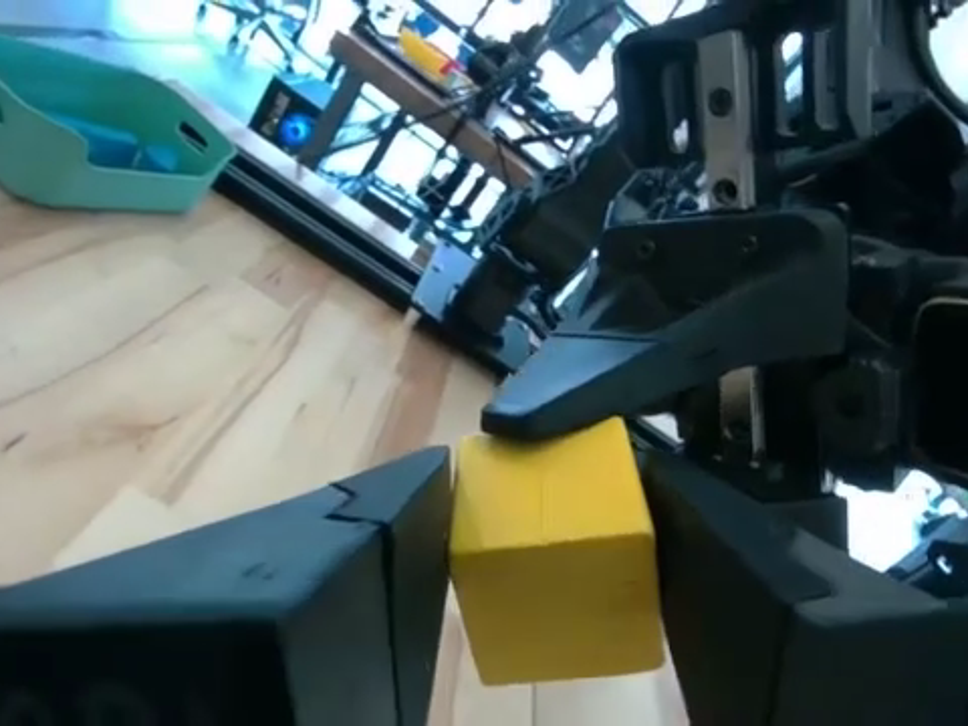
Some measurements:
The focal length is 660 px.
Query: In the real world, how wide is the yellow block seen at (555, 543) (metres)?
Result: 0.028
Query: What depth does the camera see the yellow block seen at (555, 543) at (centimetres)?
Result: 9.0
